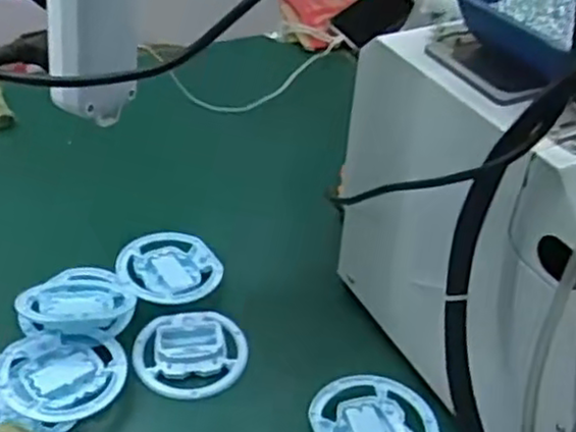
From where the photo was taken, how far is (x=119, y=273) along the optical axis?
2.341ft

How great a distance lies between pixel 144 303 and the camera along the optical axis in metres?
0.69

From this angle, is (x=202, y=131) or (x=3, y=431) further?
(x=202, y=131)

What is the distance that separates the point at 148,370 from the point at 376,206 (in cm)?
25.4

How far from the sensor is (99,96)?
445 millimetres

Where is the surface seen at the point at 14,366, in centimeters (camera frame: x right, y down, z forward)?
(-23.5, 13.0, 61.2)

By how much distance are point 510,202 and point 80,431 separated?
0.40 meters

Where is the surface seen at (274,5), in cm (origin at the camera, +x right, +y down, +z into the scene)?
(-2.2, -34.9, 119.5)

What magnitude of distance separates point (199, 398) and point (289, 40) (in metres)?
0.73

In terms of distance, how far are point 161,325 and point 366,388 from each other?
199 millimetres

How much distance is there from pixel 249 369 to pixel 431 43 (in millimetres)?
325

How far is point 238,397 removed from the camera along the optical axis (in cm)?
63.5

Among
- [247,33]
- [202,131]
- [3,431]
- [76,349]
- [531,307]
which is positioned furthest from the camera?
[247,33]

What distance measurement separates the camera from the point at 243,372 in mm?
658

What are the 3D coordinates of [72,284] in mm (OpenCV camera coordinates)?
(-212, 68, 703)

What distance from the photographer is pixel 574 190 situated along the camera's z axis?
0.44 meters

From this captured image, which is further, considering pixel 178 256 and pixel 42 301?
pixel 178 256

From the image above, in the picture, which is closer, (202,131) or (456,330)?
(456,330)

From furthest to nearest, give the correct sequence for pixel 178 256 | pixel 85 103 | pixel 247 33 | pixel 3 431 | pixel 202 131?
1. pixel 247 33
2. pixel 202 131
3. pixel 178 256
4. pixel 3 431
5. pixel 85 103

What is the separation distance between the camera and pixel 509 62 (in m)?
0.54

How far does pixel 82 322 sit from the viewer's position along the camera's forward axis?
0.65 m

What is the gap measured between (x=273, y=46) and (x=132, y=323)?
26.03 inches

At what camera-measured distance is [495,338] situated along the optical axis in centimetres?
53.1
